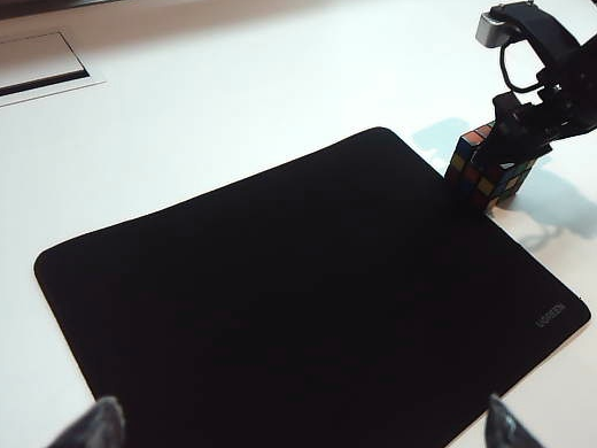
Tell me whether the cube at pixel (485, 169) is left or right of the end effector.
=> Right!
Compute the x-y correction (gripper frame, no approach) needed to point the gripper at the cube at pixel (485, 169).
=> Right: 13.1 centimetres; down: 12.3 centimetres.
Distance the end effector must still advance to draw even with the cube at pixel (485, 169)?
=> 38.2 centimetres.
